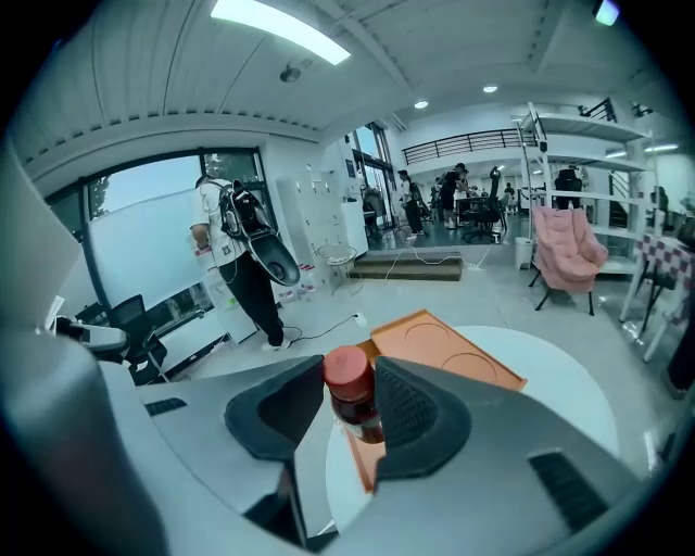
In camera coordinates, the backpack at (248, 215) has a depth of 3.4 ft.
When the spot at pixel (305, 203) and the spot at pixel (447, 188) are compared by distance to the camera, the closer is the spot at pixel (305, 203).
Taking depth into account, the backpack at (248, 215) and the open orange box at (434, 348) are 4.3 ft apart.
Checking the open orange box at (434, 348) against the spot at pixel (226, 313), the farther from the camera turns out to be the spot at pixel (226, 313).
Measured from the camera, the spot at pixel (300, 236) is 7.8 ft away.
